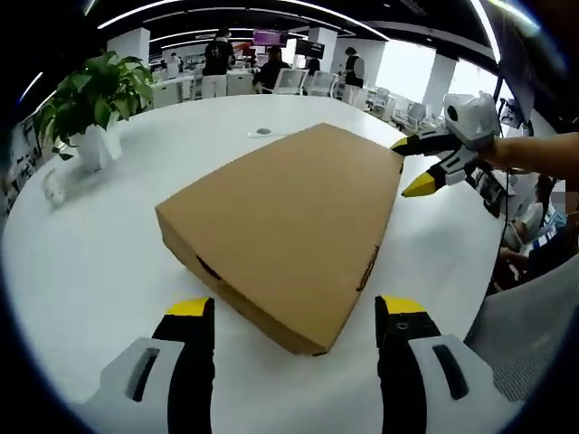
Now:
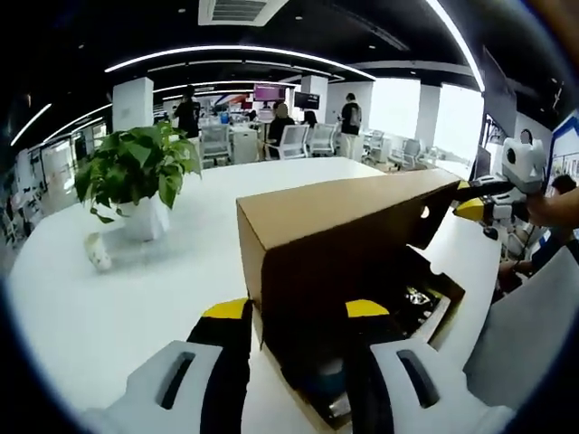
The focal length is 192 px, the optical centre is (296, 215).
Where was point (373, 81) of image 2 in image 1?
[385, 42]
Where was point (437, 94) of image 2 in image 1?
[452, 67]
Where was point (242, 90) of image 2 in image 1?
[245, 38]
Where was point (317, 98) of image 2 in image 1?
[321, 47]
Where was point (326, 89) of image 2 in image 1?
[334, 43]
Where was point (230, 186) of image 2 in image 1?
[193, 115]
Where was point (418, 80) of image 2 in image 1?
[434, 49]
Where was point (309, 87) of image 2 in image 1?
[317, 39]
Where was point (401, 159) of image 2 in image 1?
[404, 120]
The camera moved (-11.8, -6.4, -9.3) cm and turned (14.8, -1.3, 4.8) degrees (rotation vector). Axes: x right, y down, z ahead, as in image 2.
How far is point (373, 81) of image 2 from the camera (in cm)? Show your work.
Match in image 1: (385, 42)
Lens distortion: too large to triangulate
Estimated depth ≈ 460.1 cm
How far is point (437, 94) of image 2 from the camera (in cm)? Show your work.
Match in image 1: (452, 67)
Lens distortion: too large to triangulate
Estimated depth ≈ 320.2 cm
